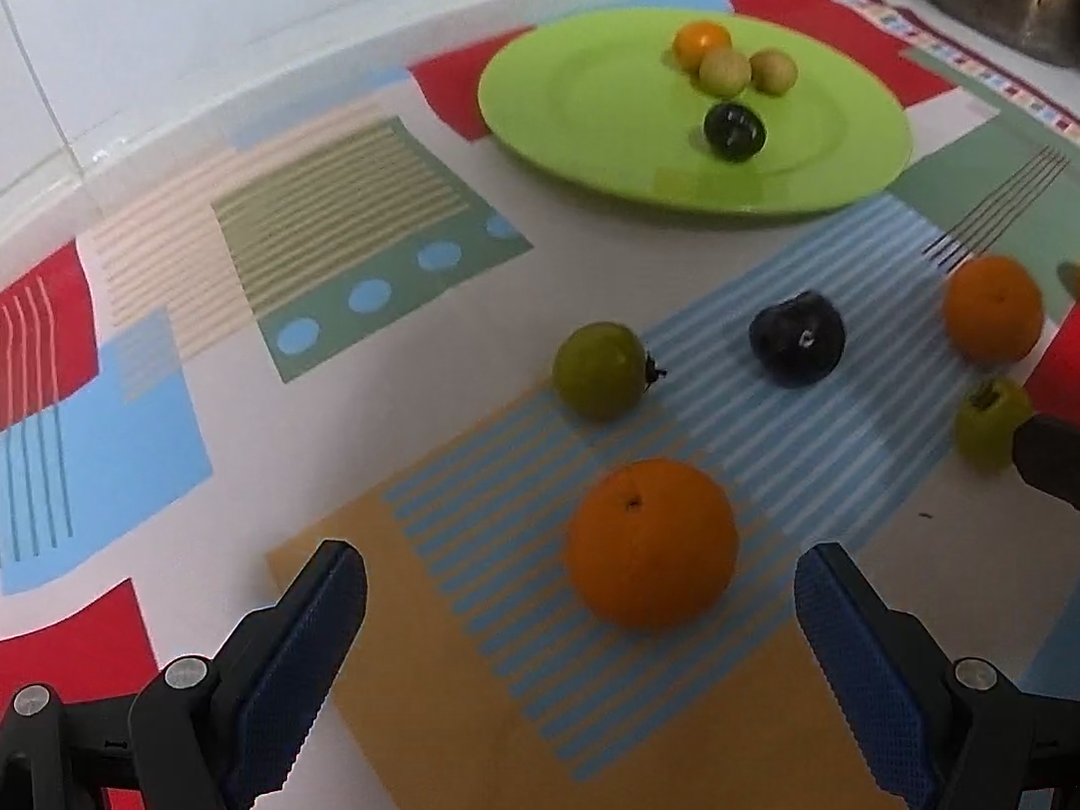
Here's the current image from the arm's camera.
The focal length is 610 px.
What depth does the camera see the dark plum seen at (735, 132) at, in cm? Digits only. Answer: 24
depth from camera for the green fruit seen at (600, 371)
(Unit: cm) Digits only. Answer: 17
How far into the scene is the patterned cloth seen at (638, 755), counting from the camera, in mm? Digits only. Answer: 128
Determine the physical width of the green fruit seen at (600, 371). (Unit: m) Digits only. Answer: 0.03
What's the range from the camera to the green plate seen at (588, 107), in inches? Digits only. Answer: 11
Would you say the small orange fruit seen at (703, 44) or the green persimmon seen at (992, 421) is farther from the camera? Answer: small orange fruit
